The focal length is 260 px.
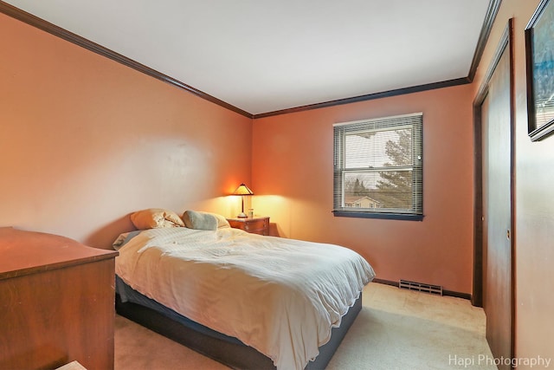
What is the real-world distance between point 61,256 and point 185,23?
1.92m

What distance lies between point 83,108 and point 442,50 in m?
3.44

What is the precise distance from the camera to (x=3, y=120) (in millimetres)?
1967

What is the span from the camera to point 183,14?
202 cm

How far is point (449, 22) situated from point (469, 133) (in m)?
1.43

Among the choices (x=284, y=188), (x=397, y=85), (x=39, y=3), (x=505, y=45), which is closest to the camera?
(x=505, y=45)

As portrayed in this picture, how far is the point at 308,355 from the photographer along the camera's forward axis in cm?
145

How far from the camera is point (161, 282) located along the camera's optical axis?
6.52ft

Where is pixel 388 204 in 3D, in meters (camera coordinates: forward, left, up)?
(3.47, -1.48, -0.25)

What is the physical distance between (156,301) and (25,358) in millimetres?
1064

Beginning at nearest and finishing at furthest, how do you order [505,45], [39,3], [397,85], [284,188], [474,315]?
[505,45], [39,3], [474,315], [397,85], [284,188]

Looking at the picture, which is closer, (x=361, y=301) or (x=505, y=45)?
(x=505, y=45)

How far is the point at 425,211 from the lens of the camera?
3.21m

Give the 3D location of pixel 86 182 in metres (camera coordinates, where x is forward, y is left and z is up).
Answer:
(2.45, 1.79, 0.02)

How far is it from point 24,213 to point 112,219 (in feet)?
2.20

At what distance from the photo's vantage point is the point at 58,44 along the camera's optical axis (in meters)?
2.27

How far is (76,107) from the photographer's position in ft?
7.82

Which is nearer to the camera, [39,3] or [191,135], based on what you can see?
[39,3]

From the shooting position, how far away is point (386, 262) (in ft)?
11.2

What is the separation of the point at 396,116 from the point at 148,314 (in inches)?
139

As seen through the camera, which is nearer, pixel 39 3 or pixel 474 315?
pixel 39 3

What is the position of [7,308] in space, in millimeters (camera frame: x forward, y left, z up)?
(961, 997, -455)

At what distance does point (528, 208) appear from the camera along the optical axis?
1249 millimetres
